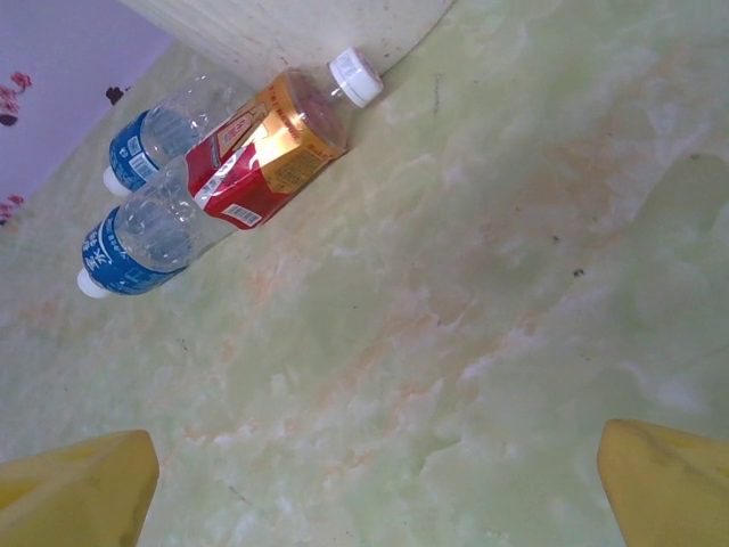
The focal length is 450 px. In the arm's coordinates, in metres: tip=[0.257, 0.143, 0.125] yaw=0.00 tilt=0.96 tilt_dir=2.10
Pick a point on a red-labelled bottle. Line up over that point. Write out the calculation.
Red-labelled bottle: pixel (268, 154)
Going straight down, the gripper lands at: (539, 440)
Error right in the image ≈ -0.115 m
Error up in the image ≈ 0.158 m
Image right, in the arm's axes = (cos(yaw), sin(yaw)) = (cos(0.00), sin(0.00)) = (1.000, 0.000)
Image up, in the arm's axes = (-sin(yaw), cos(yaw)) = (0.000, 1.000)
Move = error right × image right + error up × image up = -0.115 × (1.000, 0.000) + 0.158 × (0.000, 1.000) = (-0.115, 0.158) m
Target = tip + move = (0.257, 0.143) + (-0.115, 0.158) = (0.142, 0.301) m
Length of the move = √((-0.115)² + 0.158²) = 0.195 m
Lined up before moving (within 0.02 m)? 0.195 ≥ 0.02, so no
